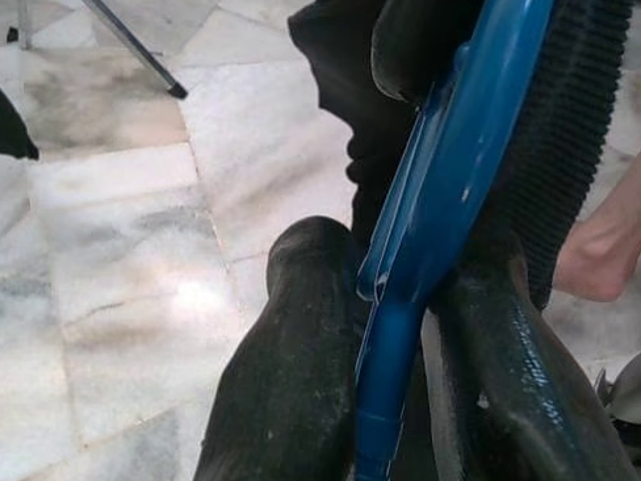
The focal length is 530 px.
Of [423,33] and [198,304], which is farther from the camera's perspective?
[198,304]

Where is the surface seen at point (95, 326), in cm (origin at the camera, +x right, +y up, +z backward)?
(-36.0, -13.9, -87.4)

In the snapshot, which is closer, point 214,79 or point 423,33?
point 423,33

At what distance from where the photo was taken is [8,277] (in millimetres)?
929

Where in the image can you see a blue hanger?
[448,192]

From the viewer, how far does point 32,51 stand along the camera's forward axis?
1240 mm

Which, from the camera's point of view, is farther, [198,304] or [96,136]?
[96,136]

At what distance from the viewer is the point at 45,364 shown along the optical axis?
2.772ft

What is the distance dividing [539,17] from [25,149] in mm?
990

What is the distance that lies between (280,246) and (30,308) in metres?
0.94

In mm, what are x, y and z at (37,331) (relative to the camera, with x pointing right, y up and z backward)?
(-453, -147, -875)

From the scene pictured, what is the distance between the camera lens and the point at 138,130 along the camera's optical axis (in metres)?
1.09

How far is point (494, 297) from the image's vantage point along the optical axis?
0.07 meters

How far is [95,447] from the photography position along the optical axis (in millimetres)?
775

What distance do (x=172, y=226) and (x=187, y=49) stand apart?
19.40 inches

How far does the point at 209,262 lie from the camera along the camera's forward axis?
0.93 metres

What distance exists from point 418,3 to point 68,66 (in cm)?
131.6

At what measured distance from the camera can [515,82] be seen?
0.06m
